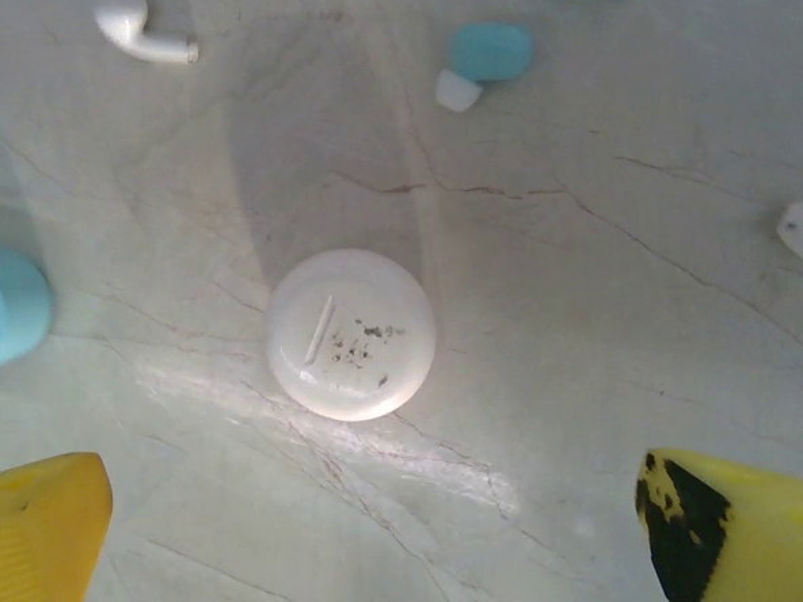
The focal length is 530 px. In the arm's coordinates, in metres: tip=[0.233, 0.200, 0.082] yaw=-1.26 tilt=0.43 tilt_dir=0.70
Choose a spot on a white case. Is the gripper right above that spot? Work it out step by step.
White case: at (350, 332)
Going straight down, the gripper lands at: (403, 395)
Gap right in the picture ≈ -0.013 m
Gap up in the picture ≈ 0.017 m
Picture right, in the arm's axes = (cos(yaw), sin(yaw)) = (cos(-1.26), sin(-1.26)) = (0.306, -0.952)
Picture up, in the arm's axes = (-sin(yaw), cos(yaw)) = (0.952, 0.306)
Move = gap right × picture right + gap up × picture up = -0.013 × (0.306, -0.952) + 0.017 × (0.952, 0.306) = (0.012, 0.018) m
Goal = tip + move = (0.233, 0.200) + (0.012, 0.018) = (0.245, 0.218) m
Distance to move = √(0.012² + 0.018²) = 0.022 m
Lined up (within 0.02 m)? 0.022 ≥ 0.02, so no
